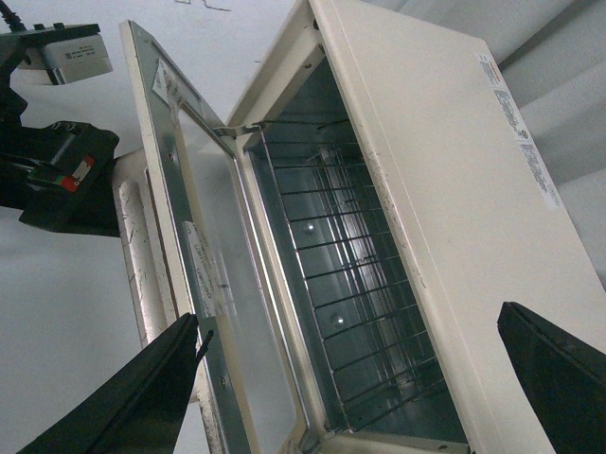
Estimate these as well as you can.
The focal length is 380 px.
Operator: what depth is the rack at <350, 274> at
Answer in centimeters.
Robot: 38.0 centimeters from the camera.
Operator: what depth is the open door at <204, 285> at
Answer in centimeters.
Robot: 17.9 centimeters from the camera.
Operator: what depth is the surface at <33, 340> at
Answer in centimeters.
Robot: 26.9 centimeters from the camera.
